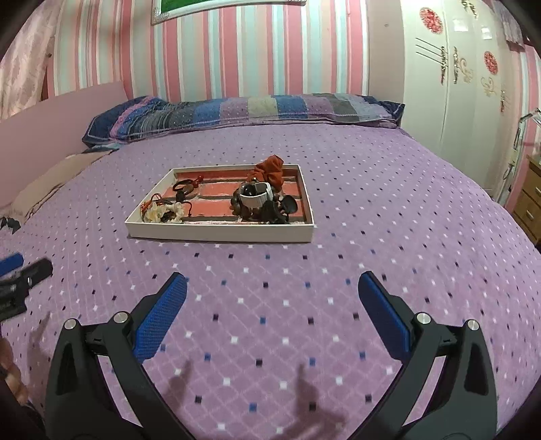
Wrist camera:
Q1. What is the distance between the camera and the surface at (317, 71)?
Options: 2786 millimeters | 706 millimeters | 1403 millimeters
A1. 1403 millimeters

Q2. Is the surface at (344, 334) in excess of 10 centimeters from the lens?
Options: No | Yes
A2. Yes

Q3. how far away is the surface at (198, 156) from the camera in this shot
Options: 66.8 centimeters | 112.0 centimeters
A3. 66.8 centimeters

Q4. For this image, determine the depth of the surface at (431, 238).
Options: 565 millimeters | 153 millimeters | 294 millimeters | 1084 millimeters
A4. 294 millimeters

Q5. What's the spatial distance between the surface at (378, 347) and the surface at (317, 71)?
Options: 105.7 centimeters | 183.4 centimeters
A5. 183.4 centimeters

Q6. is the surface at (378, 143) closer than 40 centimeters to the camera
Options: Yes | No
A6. No

